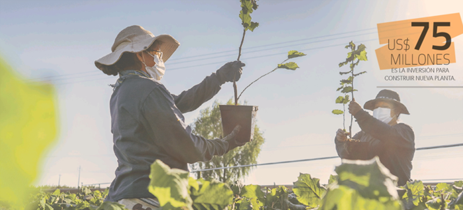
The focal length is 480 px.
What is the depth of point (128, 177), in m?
1.759
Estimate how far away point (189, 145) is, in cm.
174.6
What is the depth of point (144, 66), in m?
2.072
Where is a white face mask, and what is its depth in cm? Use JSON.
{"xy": [156, 67], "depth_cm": 213.4}
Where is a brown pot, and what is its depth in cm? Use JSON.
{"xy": [240, 119], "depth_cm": 217.7}
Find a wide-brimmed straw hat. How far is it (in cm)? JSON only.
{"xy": [136, 45], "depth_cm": 204.2}
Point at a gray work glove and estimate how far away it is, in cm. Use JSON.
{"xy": [230, 71], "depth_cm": 231.8}
